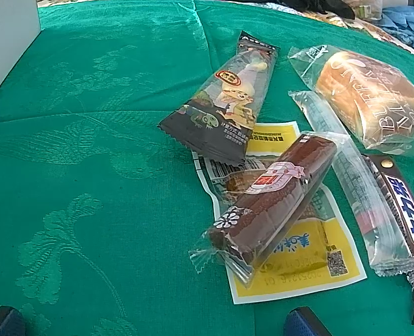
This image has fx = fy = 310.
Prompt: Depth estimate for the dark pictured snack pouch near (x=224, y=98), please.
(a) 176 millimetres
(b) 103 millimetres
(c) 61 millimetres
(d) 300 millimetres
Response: a

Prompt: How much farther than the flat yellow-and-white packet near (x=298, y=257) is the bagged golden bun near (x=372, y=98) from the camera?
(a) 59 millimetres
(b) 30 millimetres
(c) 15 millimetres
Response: a

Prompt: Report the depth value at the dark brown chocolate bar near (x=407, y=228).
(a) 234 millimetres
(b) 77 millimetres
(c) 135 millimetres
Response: c

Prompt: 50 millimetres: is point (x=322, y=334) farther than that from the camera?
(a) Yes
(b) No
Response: a

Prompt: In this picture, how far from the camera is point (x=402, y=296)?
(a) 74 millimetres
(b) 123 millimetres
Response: b

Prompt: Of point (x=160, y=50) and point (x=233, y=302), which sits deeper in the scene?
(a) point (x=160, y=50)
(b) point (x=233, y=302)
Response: a

